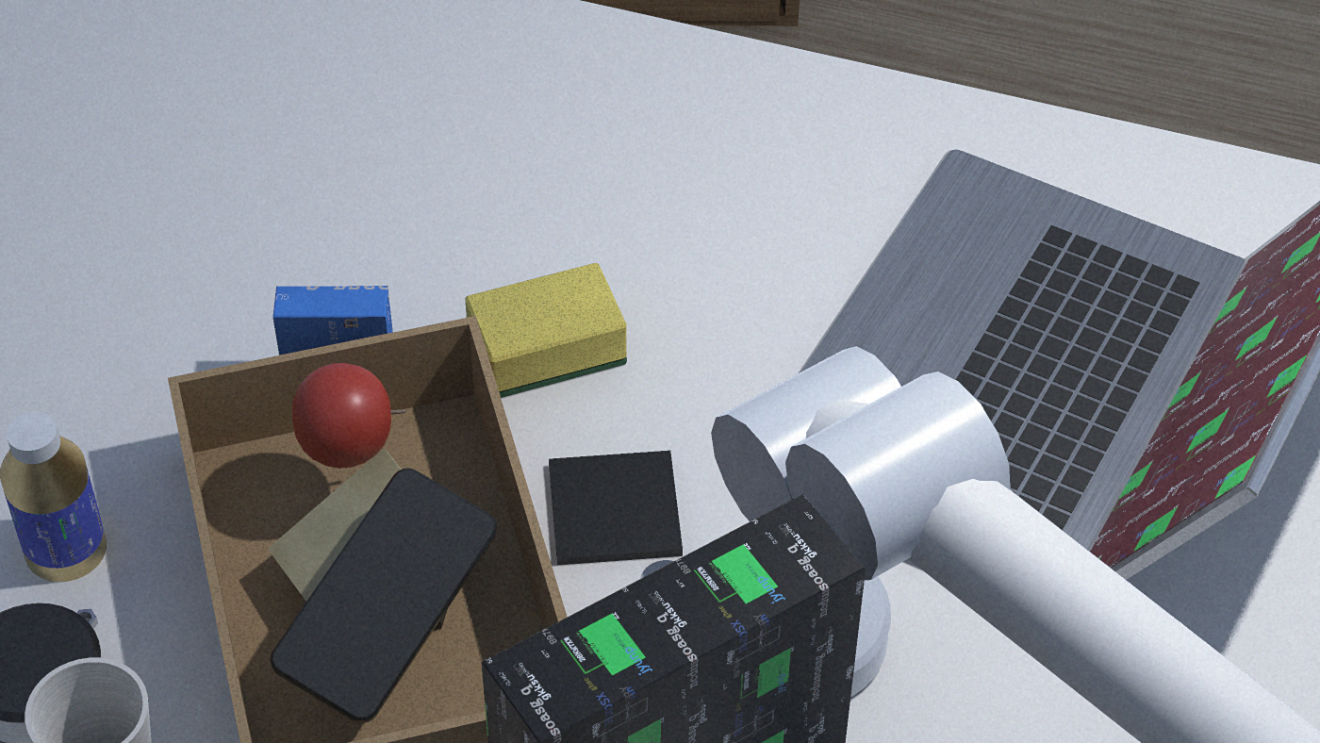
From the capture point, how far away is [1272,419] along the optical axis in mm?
1480

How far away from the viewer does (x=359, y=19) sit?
1.964 meters

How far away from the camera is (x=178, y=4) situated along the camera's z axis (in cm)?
197.4

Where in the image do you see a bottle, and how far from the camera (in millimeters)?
(51, 500), 1568 millimeters

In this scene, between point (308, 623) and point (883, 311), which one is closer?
point (308, 623)

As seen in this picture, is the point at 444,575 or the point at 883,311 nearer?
the point at 444,575

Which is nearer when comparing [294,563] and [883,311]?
[294,563]

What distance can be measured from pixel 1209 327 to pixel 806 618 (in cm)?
57.1

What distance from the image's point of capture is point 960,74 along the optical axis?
316.5 centimetres

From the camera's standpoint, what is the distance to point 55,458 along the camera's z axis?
1563mm

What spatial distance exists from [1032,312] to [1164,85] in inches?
57.89

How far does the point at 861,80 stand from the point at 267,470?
54.8 centimetres

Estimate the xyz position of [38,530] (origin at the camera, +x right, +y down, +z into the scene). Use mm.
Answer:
(-382, 97, 1589)

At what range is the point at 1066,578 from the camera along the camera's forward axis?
52.91 inches

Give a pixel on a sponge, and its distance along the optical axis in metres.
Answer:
(550, 328), 1.714 metres

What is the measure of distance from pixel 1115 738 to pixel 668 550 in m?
0.301

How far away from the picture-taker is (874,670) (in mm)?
1578

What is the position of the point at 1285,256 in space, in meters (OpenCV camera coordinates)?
(0.411, -0.075, 1.703)

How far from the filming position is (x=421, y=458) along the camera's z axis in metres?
1.692
